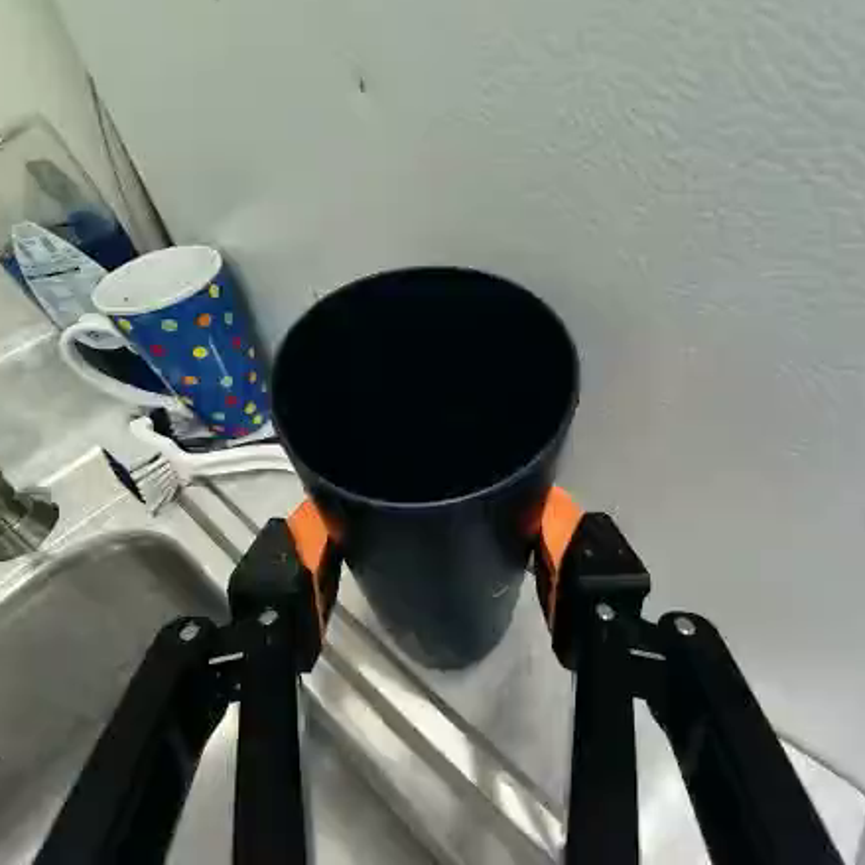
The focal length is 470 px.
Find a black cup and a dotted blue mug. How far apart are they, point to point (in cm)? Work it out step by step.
Black cup: pixel (428, 381), depth ~ 17.6 cm
Dotted blue mug: pixel (170, 304), depth ~ 30.9 cm
Difference in the image plane ~ 18.1 cm
Depth difference = 30.9 - 17.6 = 13.3 cm
Distance = sqrt(difference in the image plane**2 + depth difference**2) = sqrt(18.1**2 + 13.3**2) = 22.5 cm
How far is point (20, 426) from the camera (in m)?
0.408
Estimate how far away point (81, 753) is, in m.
0.402
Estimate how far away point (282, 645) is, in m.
0.115
